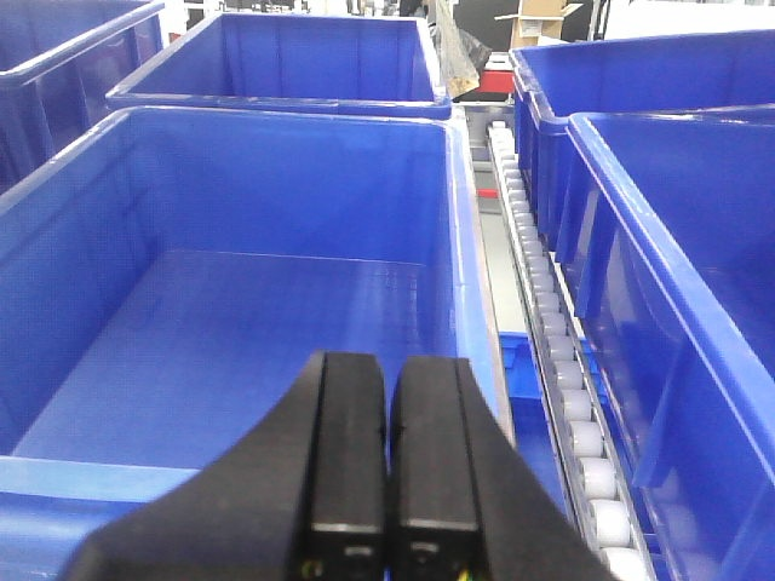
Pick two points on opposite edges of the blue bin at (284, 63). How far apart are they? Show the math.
True size ~ 34.2 cm
Opposite edges: (151, 60), (438, 68)
Size in pixels = sqrt((438 - 151)**2 + (68 - 60)**2) = 287 px
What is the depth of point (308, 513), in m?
0.08
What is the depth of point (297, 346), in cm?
52.4
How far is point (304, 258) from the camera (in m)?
0.64
